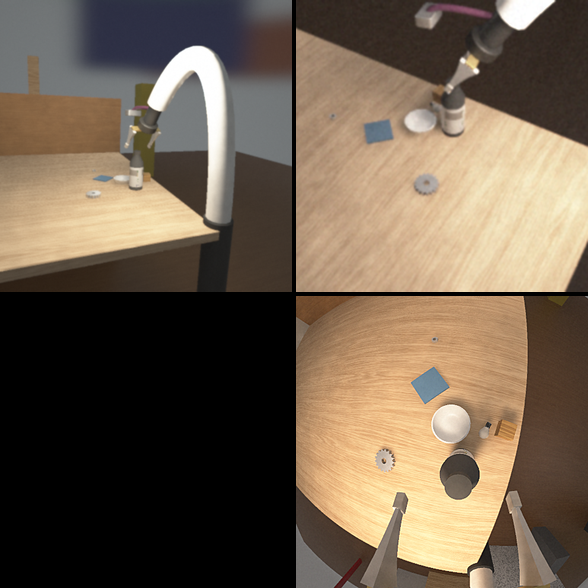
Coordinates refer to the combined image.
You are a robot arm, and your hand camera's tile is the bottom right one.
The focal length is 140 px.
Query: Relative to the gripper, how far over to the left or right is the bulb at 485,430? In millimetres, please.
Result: right: 59 millimetres
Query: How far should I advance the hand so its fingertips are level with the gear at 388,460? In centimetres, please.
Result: 15.1 centimetres
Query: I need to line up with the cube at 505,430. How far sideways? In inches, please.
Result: right: 3.9 inches
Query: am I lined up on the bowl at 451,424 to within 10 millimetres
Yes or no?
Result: no
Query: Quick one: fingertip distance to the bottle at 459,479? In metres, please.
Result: 0.022 metres
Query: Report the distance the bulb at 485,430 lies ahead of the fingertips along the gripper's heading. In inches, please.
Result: 6.6 inches
